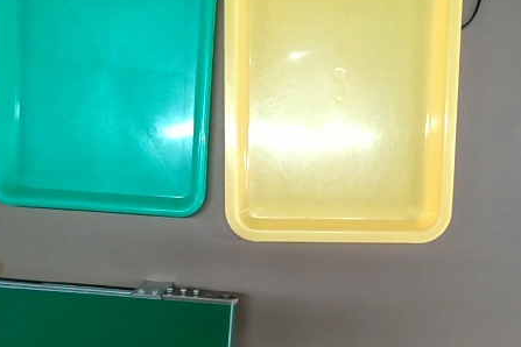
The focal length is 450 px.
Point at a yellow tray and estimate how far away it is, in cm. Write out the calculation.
Location: (342, 34)
Edges: (226, 94), (456, 94)
Apparent size = 456 - 226 = 230 px
True size ≈ 26.1 cm
Depth = focal length × true size / apparent size = 450 × 26.1 / 230 = 51.1 cm
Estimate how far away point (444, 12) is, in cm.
50.9
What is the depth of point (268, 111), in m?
0.54
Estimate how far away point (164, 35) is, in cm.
52.5
